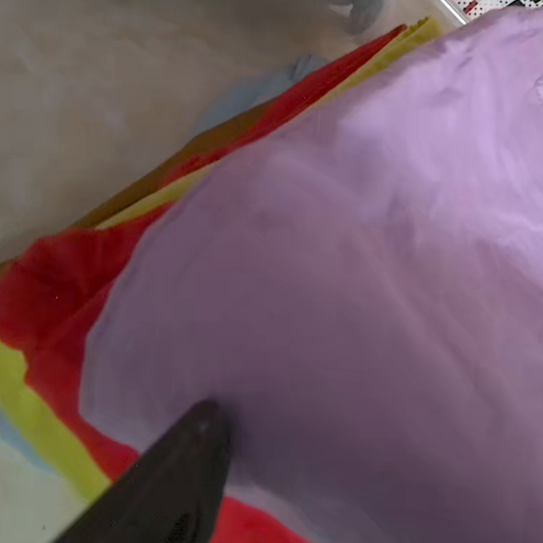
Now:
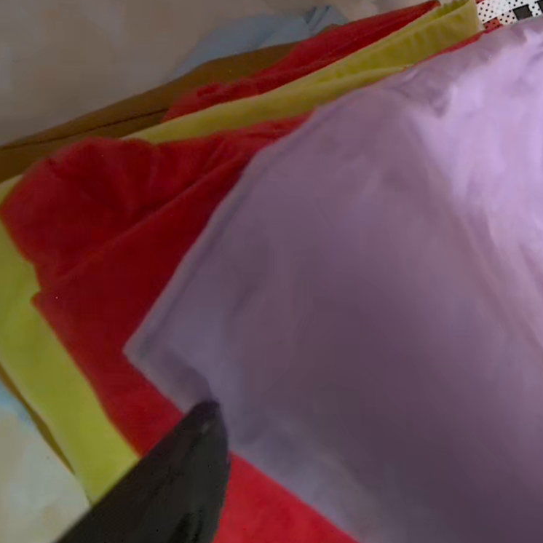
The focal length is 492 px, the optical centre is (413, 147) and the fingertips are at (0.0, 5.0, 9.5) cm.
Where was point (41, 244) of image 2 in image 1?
[19, 334]
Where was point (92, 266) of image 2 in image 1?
[54, 347]
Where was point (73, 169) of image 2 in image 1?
[31, 265]
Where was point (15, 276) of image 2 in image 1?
[16, 365]
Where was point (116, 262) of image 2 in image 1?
[75, 337]
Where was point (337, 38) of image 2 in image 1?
[312, 84]
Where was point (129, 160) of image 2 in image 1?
[78, 247]
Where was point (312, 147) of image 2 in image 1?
[190, 212]
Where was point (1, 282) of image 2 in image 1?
[8, 372]
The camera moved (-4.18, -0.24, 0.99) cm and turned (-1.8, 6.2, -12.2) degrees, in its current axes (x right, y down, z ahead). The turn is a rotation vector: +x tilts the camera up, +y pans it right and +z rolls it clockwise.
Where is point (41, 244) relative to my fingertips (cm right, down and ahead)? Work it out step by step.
Same point in image 1: (19, 334)
Lens distortion: small
With the camera's turn undone = (19, 334) rotated by (1.8, -6.2, 12.2) degrees = (-106, 234)
Shift in x = -106 − 41 = -147 px
Pixels from centre = -106 − 413 = -519 px
Depth = (focal length × move right − pixels from centre × move ahead) ÷ shift = (492 × (-4.18) − (-519) × 0.99) ÷ (-147) = (-2056.56 − (-513.81)) ÷ (-147) = -1542.75 ÷ (-147) = 10.5 cm
Right of the camera ≈ -8.0 cm
Down from the camera ≈ 1.9 cm
Offset = (right, down, depth) − fingertips = (-8.0, 1.9, 10.5) − (0.0, 5.0, 9.5) = (-8.0, -3.1, 1.0) cm
Between the fingers? no
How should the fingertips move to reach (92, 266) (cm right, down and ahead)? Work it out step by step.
Same point in image 1: (54, 347)
Lens distortion: small
With the camera's turn undone = (54, 347) rotated by (1.8, -6.2, 12.2) degrees = (-67, 255)
Shift in x = -67 − 92 = -159 px
Pixels from centre = -67 − 413 = -480 px
Depth = (focal length × move right − pixels from centre × move ahead) ÷ shift = (492 × (-4.18) − (-480) × 0.99) ÷ (-159) = (-2056.56 − (-475.2)) ÷ (-159) = -1581.36 ÷ (-159) = 9.9 cm
Right of the camera = (x − centre x) × depth ÷ focal length = (92 − 413) × 9.9 ÷ 492 = -6.5 cm
Down from the camera = (y − centre y) × depth ÷ focal length = (266 − 147) × 9.9 ÷ 492 = 2.4 cm
Offset = (right, down, depth) − fingertips = (-6.5, 2.4, 9.9) − (0.0, 5.0, 9.5) = (-6.5, -2.6, 0.4) cm
Between the fingers? no
